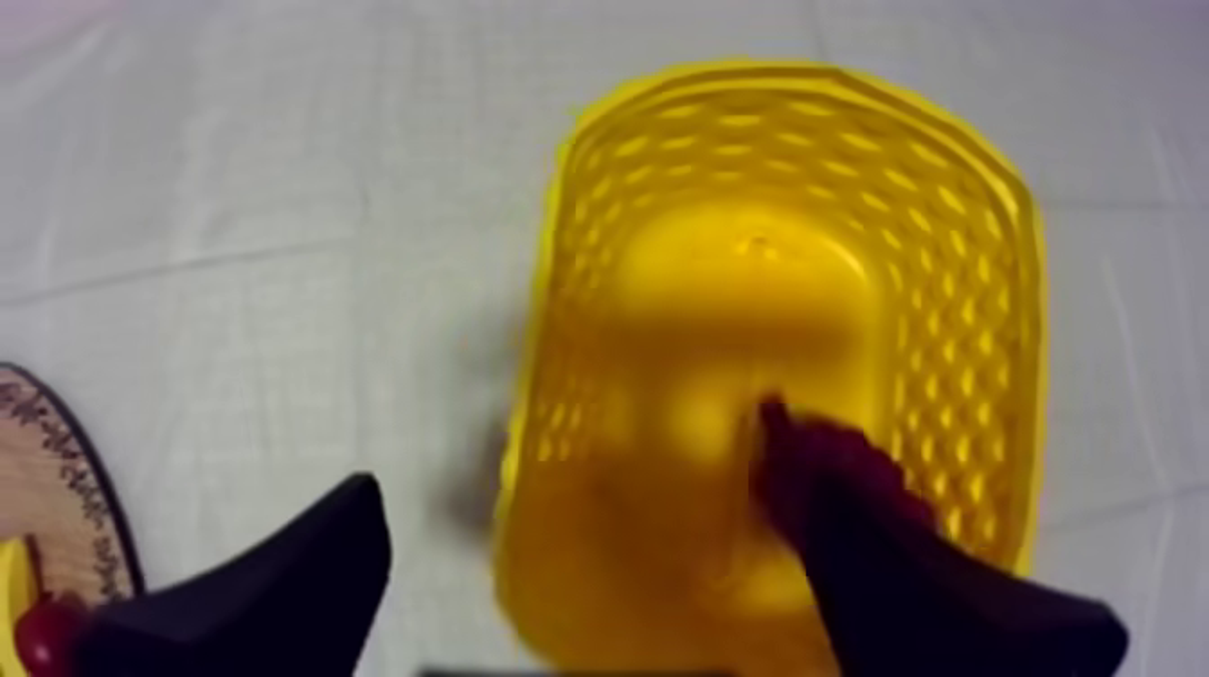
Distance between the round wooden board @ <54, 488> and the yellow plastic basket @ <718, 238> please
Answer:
377 millimeters.
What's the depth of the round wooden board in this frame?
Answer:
283 millimeters.
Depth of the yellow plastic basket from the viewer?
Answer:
311 millimeters.
